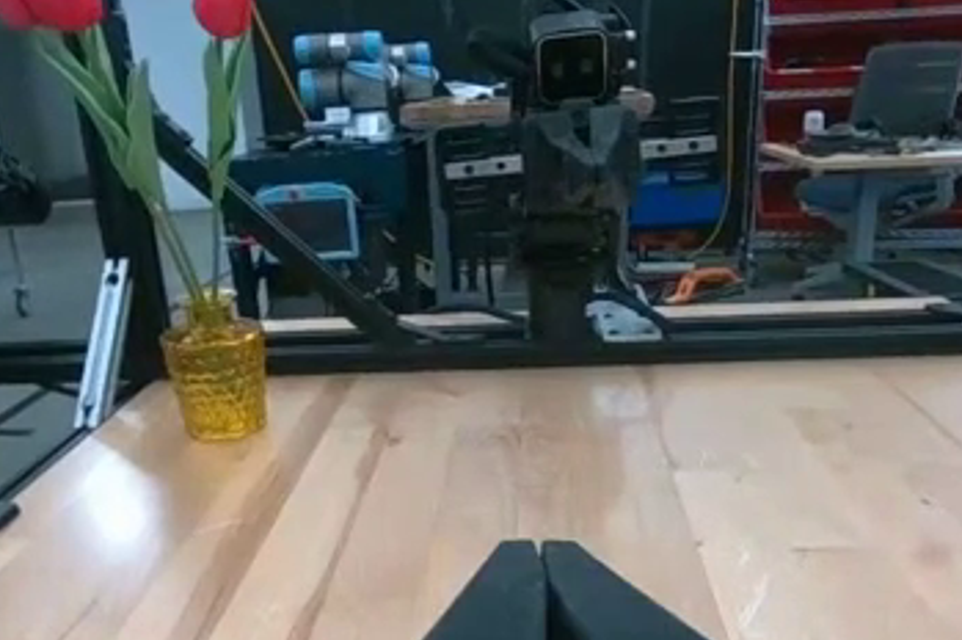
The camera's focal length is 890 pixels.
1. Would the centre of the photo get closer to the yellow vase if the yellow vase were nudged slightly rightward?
Yes.
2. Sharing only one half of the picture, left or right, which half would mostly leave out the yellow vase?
Right.
